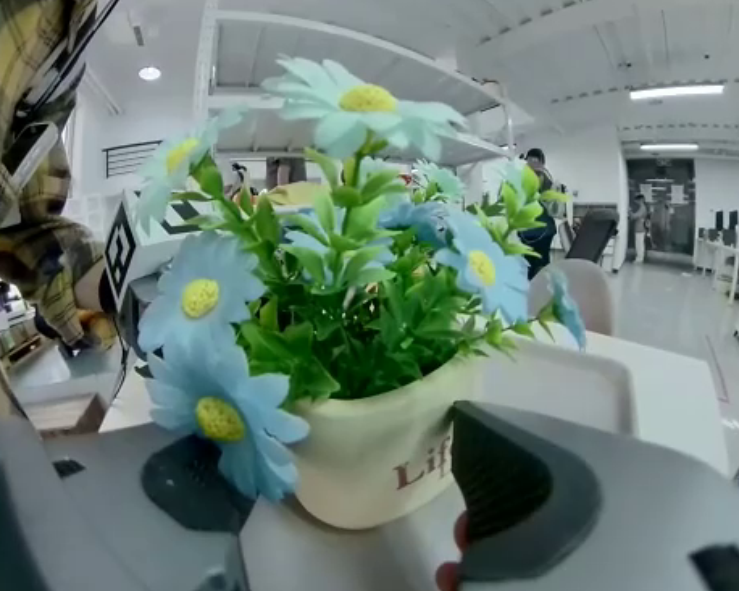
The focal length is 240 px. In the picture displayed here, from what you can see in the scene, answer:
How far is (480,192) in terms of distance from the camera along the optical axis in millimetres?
1969

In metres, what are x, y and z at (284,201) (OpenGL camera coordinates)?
(-0.390, 0.437, -1.042)

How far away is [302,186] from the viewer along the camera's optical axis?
3.440 ft

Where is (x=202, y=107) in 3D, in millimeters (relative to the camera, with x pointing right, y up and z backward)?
(-575, 652, -605)

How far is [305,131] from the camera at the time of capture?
1043mm

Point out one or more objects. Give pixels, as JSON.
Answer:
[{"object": "pot", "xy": [378, 452]}]

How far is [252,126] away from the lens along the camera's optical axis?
0.867 m

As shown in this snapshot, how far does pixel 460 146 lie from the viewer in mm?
1384

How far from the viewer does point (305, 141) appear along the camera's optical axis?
1187 millimetres

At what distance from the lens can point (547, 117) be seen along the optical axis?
312.3 cm

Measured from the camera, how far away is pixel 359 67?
3.481 feet
